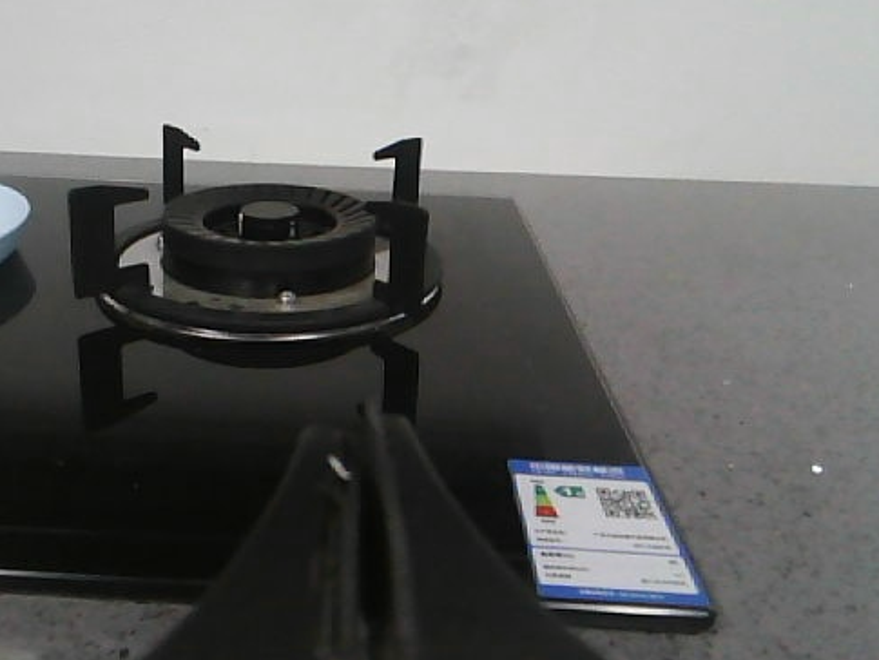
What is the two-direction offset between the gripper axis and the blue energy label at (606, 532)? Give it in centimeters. right by 7.5, down by 10.3
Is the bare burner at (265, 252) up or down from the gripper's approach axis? down
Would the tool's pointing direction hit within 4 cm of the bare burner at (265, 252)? nope
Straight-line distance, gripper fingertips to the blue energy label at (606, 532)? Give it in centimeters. 17.8
